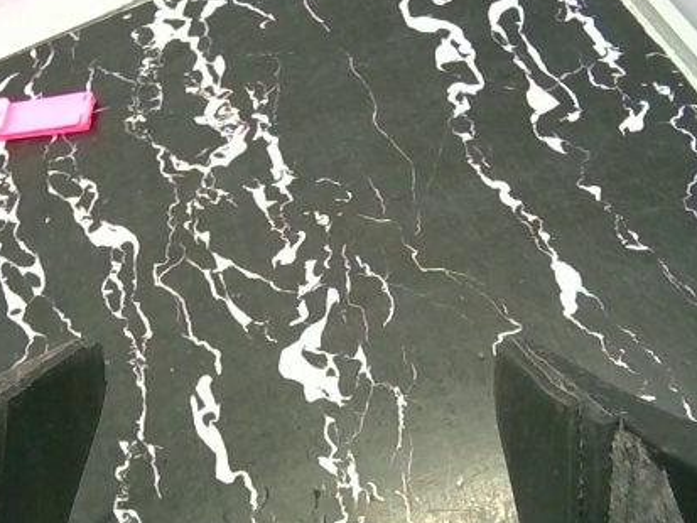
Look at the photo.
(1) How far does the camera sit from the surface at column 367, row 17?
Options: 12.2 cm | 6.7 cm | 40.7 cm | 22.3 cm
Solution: 40.7 cm
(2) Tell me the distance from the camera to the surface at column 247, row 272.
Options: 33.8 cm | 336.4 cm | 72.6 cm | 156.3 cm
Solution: 33.8 cm
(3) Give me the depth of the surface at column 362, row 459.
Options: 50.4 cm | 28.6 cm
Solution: 28.6 cm
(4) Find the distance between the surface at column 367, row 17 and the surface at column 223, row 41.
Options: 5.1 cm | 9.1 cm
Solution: 9.1 cm
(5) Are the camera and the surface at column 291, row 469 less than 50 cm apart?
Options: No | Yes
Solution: Yes
